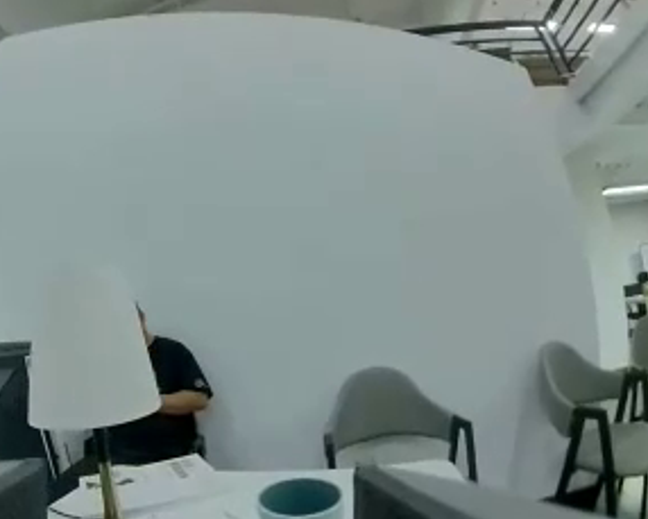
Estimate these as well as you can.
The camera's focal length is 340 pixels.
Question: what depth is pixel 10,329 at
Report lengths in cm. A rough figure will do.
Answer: about 142 cm

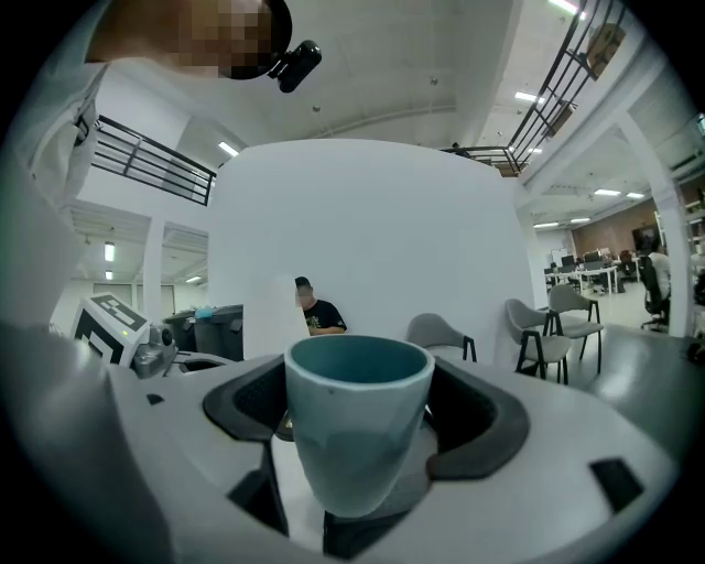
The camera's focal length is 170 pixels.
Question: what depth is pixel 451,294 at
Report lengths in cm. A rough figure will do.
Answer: about 129 cm

